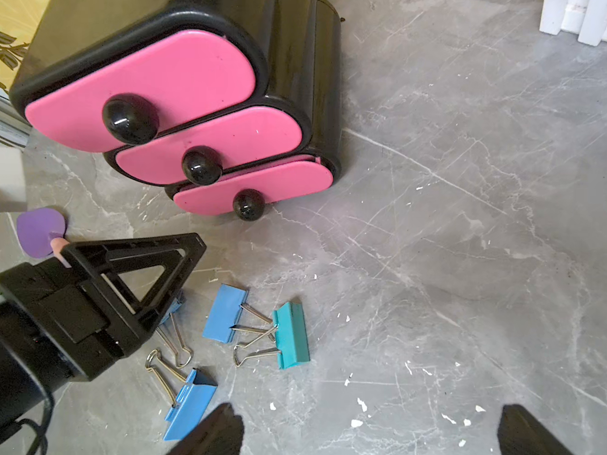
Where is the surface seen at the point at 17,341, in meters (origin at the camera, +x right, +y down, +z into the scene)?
(-0.145, 0.057, 0.190)

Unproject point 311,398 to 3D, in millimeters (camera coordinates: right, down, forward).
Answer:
(9, 138, 262)

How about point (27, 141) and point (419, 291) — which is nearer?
point (419, 291)

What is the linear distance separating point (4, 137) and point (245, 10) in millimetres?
755

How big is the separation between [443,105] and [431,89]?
25mm

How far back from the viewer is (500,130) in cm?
26.1

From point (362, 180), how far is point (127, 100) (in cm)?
19.6

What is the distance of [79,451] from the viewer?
36.8 centimetres

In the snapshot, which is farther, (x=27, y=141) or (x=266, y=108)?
(x=27, y=141)

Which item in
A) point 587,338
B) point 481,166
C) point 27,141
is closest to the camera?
point 587,338

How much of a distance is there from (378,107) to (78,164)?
0.514 m

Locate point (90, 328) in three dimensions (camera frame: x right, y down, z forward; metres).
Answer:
(-0.112, 0.052, 0.191)

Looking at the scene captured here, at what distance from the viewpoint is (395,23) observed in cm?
37.3

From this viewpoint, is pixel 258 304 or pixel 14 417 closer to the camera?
pixel 14 417

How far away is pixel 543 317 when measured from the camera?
0.195 m

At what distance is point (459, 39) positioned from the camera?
0.320m

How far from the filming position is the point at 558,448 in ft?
0.202

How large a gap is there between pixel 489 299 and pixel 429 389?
0.265ft

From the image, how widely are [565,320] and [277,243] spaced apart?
0.871 ft

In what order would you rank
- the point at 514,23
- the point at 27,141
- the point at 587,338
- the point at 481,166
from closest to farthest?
1. the point at 587,338
2. the point at 481,166
3. the point at 514,23
4. the point at 27,141

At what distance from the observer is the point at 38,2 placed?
57.4 cm

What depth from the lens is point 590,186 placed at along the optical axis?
0.208 metres

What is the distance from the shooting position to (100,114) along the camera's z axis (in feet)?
0.846
